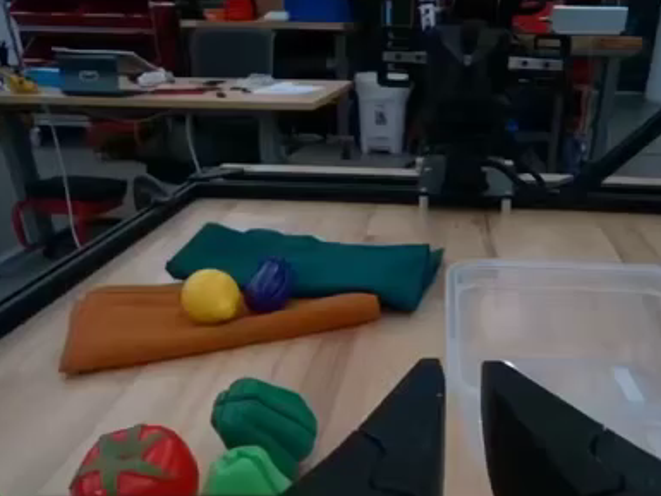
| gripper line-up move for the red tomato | 136 mm left, then 105 mm down |
